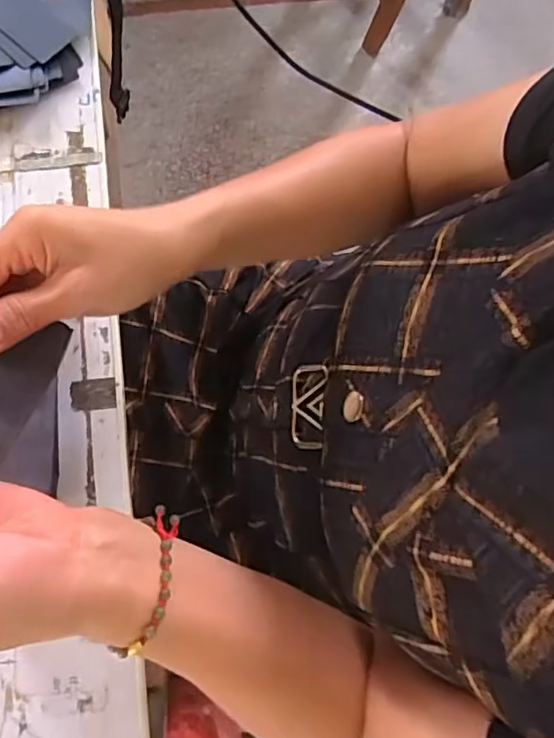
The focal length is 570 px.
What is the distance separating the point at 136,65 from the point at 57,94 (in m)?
0.99

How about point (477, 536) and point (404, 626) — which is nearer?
point (477, 536)

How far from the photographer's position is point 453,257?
0.998 ft

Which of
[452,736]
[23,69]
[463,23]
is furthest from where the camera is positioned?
[463,23]

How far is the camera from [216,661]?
310mm

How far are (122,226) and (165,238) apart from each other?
0.077ft

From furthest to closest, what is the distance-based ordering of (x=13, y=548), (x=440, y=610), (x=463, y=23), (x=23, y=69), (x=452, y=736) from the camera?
(x=463, y=23) > (x=23, y=69) > (x=452, y=736) > (x=440, y=610) > (x=13, y=548)

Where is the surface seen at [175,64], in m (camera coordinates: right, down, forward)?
(-0.247, -0.741, 1.274)

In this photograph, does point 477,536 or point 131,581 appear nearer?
point 477,536

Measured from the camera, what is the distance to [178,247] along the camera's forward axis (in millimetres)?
293

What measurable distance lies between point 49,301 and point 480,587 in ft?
0.72

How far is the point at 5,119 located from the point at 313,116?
1061 millimetres

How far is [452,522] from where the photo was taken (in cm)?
26.8

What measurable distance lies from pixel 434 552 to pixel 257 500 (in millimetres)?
272

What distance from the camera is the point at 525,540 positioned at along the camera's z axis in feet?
0.82

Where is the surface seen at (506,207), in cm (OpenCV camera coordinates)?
(10.4, -7.9, 28.4)

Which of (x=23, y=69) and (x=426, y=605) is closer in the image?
(x=426, y=605)

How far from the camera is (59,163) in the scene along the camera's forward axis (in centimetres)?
42.0

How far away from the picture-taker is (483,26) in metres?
1.48

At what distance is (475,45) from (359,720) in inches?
63.35

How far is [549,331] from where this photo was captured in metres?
0.25

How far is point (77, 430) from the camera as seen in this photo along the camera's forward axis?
401mm

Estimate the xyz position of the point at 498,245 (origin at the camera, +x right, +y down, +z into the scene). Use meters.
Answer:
(0.101, -0.062, 0.290)
